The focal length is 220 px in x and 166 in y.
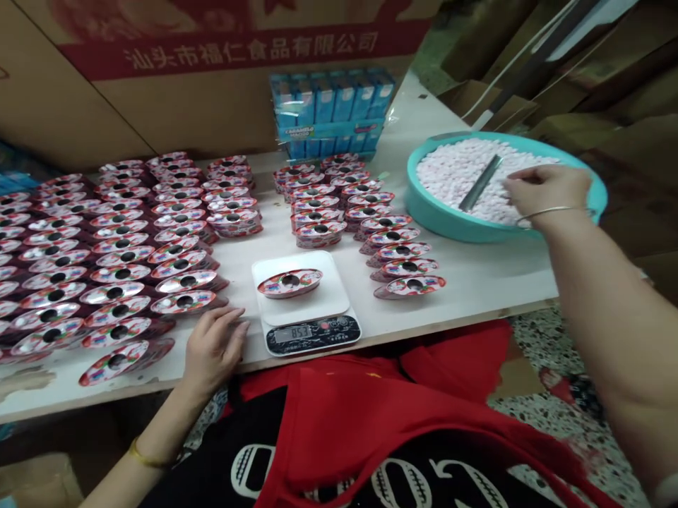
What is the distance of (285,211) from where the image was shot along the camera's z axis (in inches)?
18.20

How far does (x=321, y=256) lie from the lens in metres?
0.382

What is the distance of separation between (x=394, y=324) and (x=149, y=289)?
1.320ft

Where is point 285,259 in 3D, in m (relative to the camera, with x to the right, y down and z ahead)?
(-0.095, 0.014, 0.374)

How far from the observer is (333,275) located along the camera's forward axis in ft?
1.193

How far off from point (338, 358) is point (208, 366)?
0.189 metres

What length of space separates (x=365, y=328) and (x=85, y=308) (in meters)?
0.431

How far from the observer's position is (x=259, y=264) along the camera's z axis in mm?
364

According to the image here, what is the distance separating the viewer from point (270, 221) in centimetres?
44.9

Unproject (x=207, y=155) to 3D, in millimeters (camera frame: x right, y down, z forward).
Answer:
(-324, -321, 492)

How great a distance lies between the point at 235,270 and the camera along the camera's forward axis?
1.267ft

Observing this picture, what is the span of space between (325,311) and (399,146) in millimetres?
549

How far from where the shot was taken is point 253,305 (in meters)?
0.352

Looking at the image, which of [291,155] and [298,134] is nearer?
[298,134]

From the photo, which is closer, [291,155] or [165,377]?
[165,377]

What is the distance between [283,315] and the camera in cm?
32.7

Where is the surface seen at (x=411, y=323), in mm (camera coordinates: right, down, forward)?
(113, 152, 391)

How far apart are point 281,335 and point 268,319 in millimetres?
36

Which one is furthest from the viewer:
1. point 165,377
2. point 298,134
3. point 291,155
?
point 291,155

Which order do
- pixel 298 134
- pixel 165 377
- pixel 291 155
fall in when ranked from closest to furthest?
1. pixel 165 377
2. pixel 298 134
3. pixel 291 155

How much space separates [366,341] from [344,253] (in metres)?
0.199

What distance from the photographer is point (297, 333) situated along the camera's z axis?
0.329m

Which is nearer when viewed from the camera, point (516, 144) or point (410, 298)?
point (410, 298)
